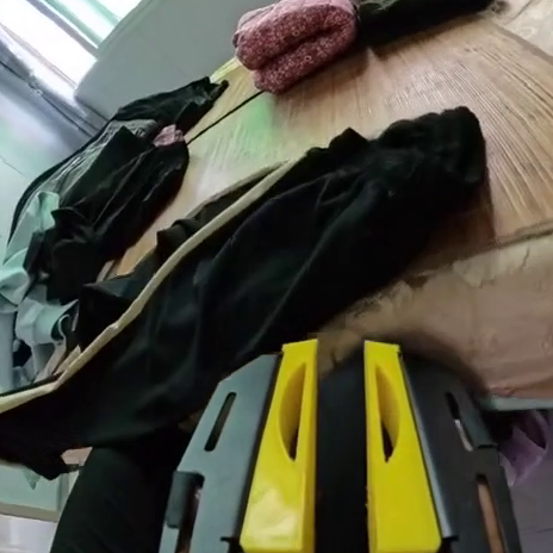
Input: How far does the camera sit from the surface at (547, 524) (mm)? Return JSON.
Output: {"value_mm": 425}
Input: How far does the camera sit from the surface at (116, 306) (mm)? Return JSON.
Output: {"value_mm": 628}
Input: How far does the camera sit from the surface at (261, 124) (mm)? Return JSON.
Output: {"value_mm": 789}
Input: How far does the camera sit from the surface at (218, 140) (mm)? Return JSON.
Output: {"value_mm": 924}
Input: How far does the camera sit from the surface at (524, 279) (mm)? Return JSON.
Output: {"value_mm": 225}
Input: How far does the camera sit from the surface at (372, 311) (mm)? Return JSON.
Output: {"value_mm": 296}
